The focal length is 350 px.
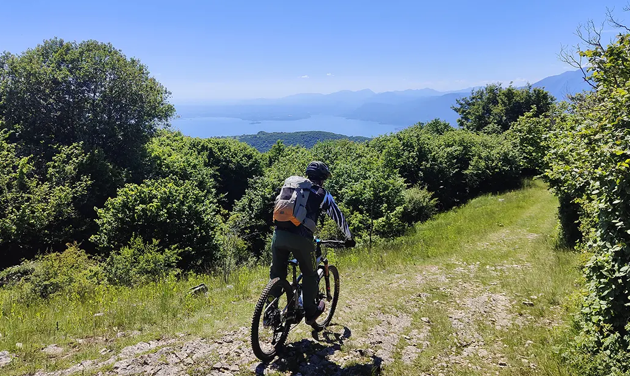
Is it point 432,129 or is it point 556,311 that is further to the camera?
point 432,129

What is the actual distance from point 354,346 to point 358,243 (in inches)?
329

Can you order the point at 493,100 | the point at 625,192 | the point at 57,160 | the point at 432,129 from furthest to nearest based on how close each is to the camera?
the point at 493,100 → the point at 432,129 → the point at 57,160 → the point at 625,192

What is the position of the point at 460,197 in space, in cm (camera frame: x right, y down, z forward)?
(1155, 79, 2750)

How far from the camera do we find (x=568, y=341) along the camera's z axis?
5152 mm

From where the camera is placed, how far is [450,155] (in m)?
27.5

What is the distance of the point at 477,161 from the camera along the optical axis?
27.4 metres

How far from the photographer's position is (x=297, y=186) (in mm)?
4798

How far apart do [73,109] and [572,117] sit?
29275mm

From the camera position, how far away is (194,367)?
4636 mm

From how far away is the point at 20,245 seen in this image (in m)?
18.2

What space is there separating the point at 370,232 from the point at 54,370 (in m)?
12.6

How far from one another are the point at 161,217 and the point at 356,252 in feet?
25.2

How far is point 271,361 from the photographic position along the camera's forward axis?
4863 mm

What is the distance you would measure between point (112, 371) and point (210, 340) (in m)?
1.33

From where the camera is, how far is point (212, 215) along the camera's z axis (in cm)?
1536

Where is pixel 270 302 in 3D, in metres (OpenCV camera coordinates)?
(-0.60, 1.58, 4.83)

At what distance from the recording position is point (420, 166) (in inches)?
1076

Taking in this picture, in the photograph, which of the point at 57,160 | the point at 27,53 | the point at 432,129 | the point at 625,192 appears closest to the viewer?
the point at 625,192

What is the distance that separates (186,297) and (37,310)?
2.79m

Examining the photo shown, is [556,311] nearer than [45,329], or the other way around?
[45,329]

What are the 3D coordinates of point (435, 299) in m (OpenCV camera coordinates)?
(2.71, 2.50, 7.79)
